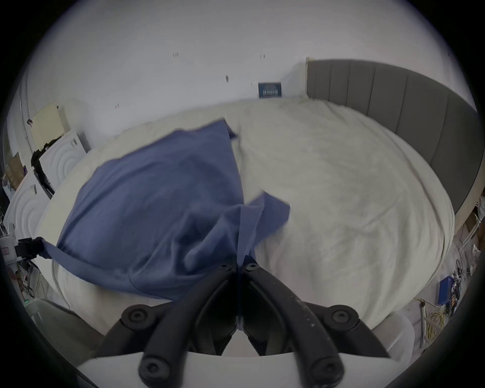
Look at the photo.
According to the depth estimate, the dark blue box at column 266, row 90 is thirty-five inches from the camera.
